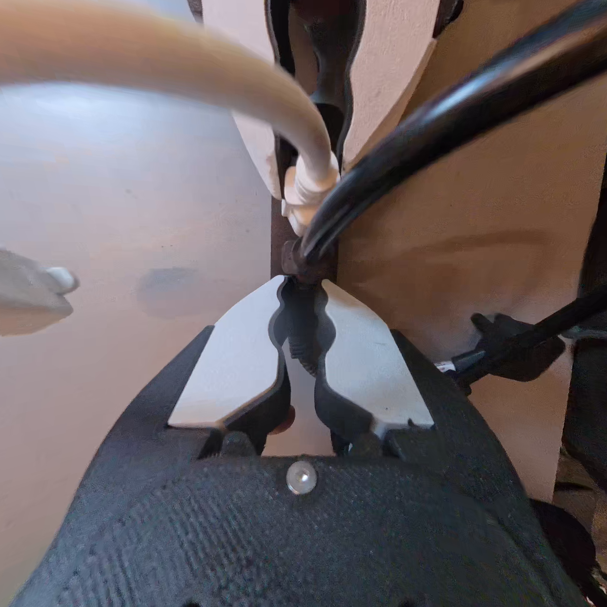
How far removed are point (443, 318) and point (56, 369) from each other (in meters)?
0.262

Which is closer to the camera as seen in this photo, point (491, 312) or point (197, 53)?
point (197, 53)

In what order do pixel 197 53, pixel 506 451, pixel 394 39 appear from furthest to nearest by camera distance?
pixel 506 451 → pixel 394 39 → pixel 197 53

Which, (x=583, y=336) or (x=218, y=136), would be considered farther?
(x=583, y=336)

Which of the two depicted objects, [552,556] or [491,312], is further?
[491,312]

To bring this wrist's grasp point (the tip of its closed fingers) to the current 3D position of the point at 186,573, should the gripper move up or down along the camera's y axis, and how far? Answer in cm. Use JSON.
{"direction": "down", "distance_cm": 5.0}

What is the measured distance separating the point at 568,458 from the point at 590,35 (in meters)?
0.363

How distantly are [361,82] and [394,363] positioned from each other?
91 millimetres

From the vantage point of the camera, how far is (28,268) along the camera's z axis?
0.305ft

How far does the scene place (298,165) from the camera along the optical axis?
8.6 cm

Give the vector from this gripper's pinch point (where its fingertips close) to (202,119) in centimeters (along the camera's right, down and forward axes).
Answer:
(-5.9, -10.0, 0.6)

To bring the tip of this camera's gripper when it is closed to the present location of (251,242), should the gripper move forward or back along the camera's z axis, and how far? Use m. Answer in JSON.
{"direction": "forward", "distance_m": 0.019}

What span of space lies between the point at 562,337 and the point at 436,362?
3.87 inches

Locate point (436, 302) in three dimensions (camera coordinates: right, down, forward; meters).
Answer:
(0.094, -0.001, 0.180)

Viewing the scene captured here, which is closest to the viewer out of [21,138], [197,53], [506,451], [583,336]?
[197,53]

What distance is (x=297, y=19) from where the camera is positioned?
0.481 feet

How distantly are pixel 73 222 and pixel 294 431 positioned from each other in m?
0.197

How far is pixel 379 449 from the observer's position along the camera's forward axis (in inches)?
2.28

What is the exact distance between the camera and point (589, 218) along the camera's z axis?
0.587 feet

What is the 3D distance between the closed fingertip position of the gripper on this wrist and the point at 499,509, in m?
0.113

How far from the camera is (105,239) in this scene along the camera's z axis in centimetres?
15.6

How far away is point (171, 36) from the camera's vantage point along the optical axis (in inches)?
1.25

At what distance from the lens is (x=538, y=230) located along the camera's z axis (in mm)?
178

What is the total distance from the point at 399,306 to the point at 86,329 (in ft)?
0.678

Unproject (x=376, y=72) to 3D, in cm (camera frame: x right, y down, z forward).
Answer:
(2.3, -7.3, 8.1)

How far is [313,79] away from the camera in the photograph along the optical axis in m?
0.152

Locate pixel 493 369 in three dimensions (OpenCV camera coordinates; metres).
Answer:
(0.103, 0.036, 0.138)
